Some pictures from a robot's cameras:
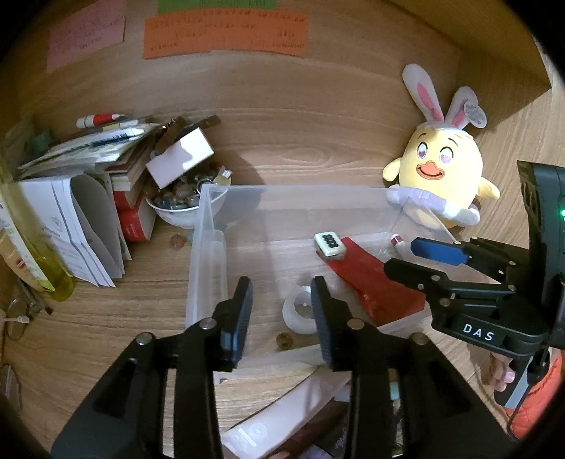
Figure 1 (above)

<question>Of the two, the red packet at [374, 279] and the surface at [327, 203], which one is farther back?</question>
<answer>It would be the surface at [327, 203].</answer>
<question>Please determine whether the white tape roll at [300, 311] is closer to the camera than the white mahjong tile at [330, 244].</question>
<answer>Yes.</answer>
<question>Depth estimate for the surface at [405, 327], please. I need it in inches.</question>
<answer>4.4 in.</answer>
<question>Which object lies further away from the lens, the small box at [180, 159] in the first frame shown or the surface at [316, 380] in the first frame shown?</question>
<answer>That would be the small box at [180, 159] in the first frame shown.</answer>
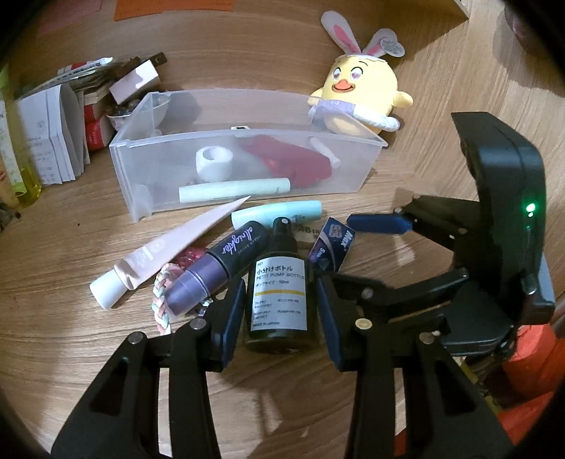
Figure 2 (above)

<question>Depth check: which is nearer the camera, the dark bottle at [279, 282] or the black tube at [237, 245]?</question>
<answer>Should be the dark bottle.</answer>
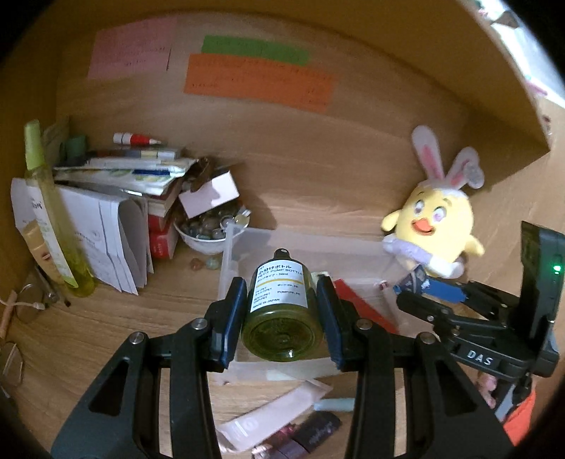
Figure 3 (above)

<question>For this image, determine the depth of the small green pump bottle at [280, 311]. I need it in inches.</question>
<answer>Maybe 3.5 in.</answer>
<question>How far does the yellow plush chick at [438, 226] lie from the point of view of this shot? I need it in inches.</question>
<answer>Around 11.5 in.</answer>
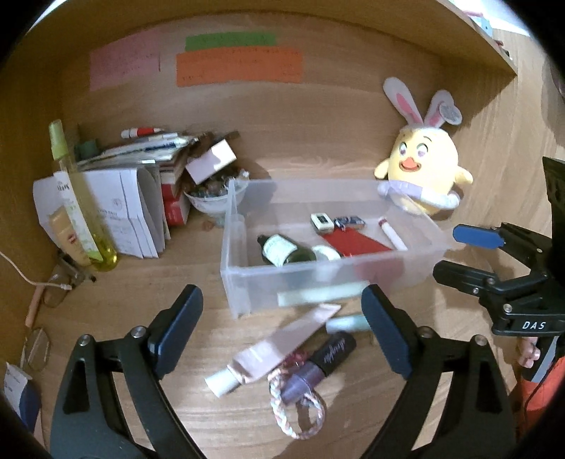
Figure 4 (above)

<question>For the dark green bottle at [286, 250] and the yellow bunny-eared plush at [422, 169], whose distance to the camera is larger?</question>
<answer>Probably the yellow bunny-eared plush.</answer>
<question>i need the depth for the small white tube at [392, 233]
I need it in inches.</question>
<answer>It's 12.2 in away.</answer>
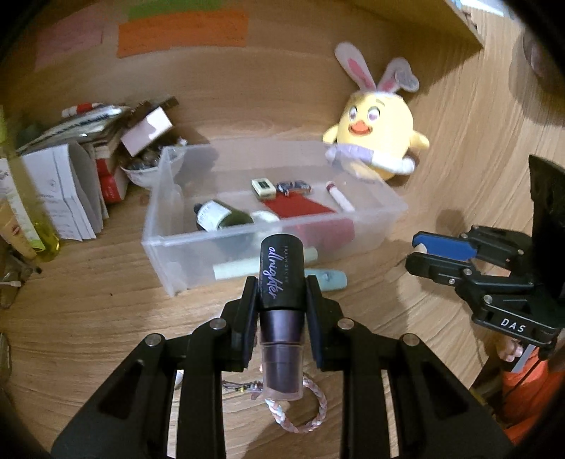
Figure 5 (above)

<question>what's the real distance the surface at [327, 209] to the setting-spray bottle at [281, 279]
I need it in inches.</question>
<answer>Approximately 7.2 in.</answer>
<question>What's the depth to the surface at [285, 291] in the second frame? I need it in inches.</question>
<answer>4.1 in from the camera.</answer>
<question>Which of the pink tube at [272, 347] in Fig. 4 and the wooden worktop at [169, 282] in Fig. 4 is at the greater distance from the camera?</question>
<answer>The wooden worktop, it's more distant.</answer>
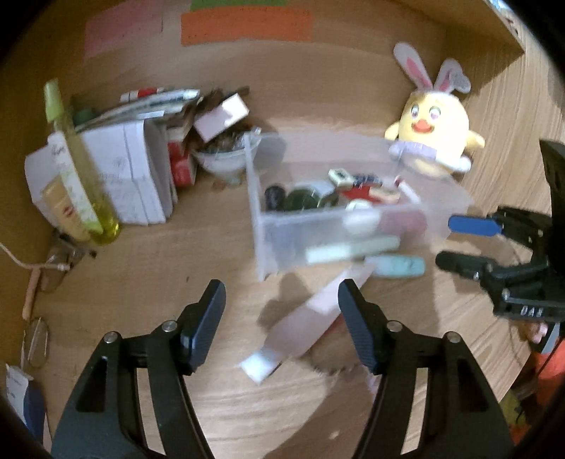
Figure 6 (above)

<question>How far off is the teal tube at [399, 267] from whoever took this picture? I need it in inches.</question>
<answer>It's 7.7 in away.</answer>
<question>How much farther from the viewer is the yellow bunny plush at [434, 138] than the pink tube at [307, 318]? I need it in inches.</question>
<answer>By about 4.9 in.</answer>
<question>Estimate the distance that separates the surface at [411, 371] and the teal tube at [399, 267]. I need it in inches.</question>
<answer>Around 6.6 in, point to point.</answer>
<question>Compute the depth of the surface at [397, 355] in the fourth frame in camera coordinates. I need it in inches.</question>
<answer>The depth is 2.5 in.</answer>
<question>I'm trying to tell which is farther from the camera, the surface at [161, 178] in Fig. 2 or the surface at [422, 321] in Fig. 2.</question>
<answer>The surface at [161, 178] in Fig. 2 is the farther one.</answer>
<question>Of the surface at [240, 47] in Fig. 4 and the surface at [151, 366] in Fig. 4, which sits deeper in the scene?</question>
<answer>The surface at [240, 47] in Fig. 4 lies farther out.</answer>
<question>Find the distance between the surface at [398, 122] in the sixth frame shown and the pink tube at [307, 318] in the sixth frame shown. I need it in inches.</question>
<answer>About 17.2 in, straight-line.</answer>
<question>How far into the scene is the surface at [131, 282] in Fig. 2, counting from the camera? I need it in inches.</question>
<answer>The camera is 4.5 in from the surface at [131, 282] in Fig. 2.</answer>
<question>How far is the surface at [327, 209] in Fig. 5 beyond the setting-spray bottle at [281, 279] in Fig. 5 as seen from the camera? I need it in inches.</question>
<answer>Estimated 6.5 in.</answer>
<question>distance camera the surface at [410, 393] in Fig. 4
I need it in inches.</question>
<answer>The depth is 1.6 in.</answer>
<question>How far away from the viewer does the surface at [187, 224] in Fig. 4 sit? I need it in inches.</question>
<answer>About 13.1 in from the camera.</answer>
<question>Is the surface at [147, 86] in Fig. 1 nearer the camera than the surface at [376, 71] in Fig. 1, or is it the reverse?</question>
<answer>The surface at [147, 86] in Fig. 1 is closest.</answer>
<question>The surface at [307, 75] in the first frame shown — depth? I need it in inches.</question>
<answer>The depth is 9.4 in.</answer>
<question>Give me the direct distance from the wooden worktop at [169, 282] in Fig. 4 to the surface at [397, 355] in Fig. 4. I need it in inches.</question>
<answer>Best guess: 10.1 in.</answer>
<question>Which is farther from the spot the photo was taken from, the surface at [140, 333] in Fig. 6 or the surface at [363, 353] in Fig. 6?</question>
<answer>The surface at [140, 333] in Fig. 6 is the more distant one.</answer>
